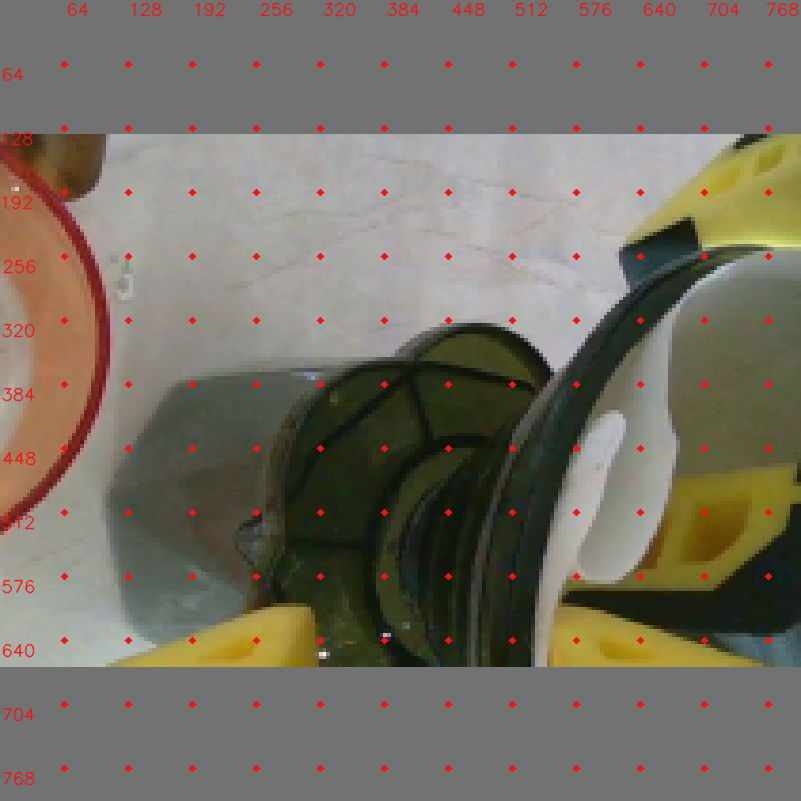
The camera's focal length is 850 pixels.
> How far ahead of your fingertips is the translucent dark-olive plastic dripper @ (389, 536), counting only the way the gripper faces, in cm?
6 cm
